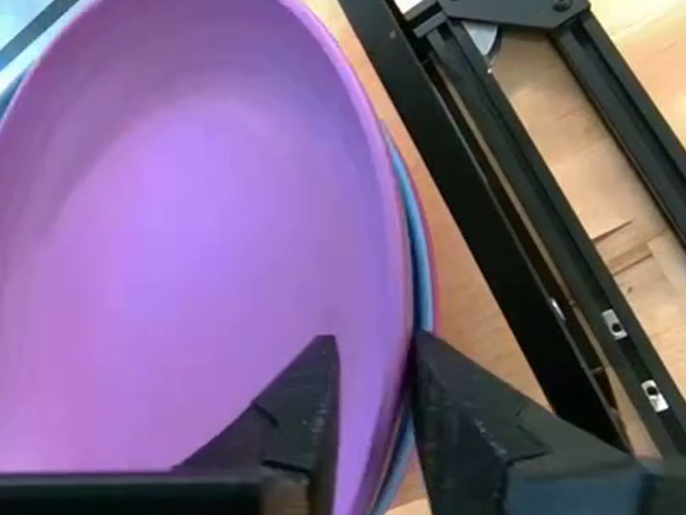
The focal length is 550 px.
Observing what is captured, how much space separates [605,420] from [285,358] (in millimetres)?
79

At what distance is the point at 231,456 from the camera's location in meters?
0.06

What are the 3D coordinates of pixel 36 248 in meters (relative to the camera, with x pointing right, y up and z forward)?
(-0.113, 0.003, 0.197)

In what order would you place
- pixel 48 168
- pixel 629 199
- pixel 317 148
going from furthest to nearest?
pixel 629 199
pixel 48 168
pixel 317 148

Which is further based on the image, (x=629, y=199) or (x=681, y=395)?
(x=629, y=199)

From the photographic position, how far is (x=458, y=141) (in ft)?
0.47

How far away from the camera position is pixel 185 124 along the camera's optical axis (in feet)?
0.58

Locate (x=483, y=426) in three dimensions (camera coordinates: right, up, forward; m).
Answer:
(0.017, -0.021, 0.069)

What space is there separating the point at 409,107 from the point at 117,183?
105mm

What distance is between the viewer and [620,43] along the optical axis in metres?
0.29

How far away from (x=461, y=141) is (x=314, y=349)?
0.246ft

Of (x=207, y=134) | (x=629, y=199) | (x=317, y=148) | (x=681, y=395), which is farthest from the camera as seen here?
(x=629, y=199)

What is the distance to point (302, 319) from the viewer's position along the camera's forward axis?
5.81 inches

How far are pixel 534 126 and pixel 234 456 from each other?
288mm

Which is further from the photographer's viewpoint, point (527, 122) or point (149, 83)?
point (527, 122)

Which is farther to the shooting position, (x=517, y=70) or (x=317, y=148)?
(x=517, y=70)

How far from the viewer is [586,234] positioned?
28.4 centimetres

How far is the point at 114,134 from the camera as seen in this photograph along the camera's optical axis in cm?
18.8

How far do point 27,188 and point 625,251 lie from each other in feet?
0.90

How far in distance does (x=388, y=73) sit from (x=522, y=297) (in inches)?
2.74

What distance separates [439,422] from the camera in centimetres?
8.4

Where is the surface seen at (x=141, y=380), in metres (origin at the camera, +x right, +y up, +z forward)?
(-0.065, -0.039, 0.173)

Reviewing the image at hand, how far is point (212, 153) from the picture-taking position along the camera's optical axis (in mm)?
170
